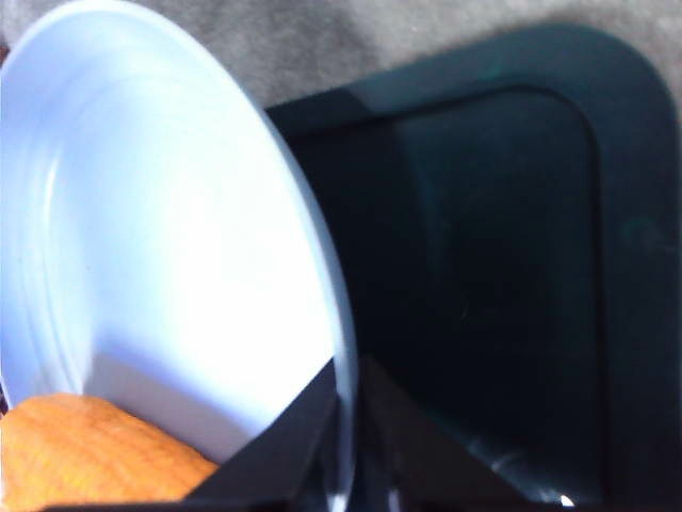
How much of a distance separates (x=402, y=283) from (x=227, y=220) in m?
0.059

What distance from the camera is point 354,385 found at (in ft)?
0.337

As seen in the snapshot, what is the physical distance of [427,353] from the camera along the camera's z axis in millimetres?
115

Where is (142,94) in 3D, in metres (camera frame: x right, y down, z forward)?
(-0.064, -0.050, 0.149)

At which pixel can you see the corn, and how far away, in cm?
(85,458), 15.9 cm

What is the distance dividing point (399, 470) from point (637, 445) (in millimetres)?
50

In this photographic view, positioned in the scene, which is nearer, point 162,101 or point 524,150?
point 524,150

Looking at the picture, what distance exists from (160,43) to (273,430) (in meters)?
0.109

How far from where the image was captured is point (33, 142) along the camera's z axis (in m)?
0.184

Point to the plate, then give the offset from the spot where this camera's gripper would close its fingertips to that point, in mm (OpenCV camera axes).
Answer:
[160,245], offset (-66, -33, 43)

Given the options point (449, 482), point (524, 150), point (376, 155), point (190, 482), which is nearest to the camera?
point (449, 482)

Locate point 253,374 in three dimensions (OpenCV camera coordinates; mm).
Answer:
(-30, 37, 147)

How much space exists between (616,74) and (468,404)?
0.241ft

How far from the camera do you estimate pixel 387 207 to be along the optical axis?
0.385 feet

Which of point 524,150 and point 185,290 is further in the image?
point 185,290

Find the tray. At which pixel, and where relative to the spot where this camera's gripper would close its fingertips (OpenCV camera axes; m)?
(491, 245), offset (0.029, -0.032, -0.020)

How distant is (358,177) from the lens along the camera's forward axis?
0.398 feet

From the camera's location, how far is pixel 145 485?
0.146 metres

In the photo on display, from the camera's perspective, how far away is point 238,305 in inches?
5.80

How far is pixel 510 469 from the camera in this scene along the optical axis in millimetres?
106
